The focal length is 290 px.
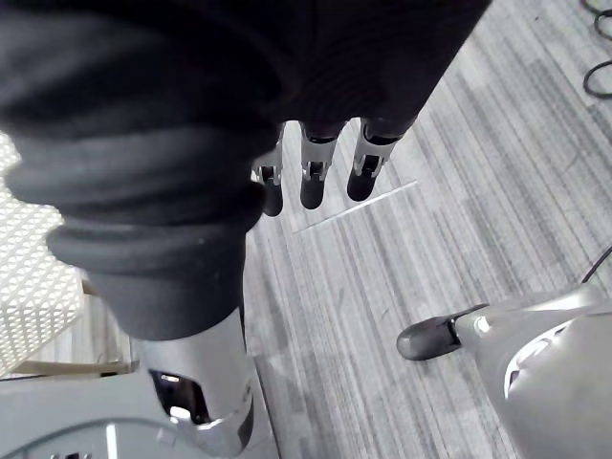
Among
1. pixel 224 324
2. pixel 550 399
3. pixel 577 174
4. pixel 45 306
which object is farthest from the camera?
pixel 577 174

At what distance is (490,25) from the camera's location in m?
0.658

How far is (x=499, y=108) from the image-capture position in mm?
613

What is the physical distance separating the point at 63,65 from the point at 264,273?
73.9 cm

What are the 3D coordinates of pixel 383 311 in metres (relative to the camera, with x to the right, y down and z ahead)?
(0.186, 0.151, 0.618)

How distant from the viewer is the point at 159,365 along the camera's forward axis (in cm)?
6.5

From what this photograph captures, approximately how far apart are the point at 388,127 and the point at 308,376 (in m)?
0.648

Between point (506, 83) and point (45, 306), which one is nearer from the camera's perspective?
point (45, 306)

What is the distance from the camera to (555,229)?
0.528 meters

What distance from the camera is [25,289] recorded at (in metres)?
0.340

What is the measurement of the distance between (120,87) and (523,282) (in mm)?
667

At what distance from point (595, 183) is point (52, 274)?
0.889 m

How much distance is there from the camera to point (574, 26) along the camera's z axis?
1.913ft

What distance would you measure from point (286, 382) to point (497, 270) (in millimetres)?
505

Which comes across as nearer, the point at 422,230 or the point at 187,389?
the point at 187,389

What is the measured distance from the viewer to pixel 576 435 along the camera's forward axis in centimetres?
10.6

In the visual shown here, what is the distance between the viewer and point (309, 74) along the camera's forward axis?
62mm

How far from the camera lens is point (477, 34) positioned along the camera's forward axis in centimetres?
66.6

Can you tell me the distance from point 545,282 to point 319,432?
1.738ft

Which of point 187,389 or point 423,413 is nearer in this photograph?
point 187,389

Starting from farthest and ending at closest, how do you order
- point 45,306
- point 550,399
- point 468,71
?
point 468,71 > point 45,306 > point 550,399

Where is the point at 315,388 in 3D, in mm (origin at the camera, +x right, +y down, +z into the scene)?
(39, 328, 640)

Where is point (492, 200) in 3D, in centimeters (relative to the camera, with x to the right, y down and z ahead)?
(39.5, -8.2, 58.1)
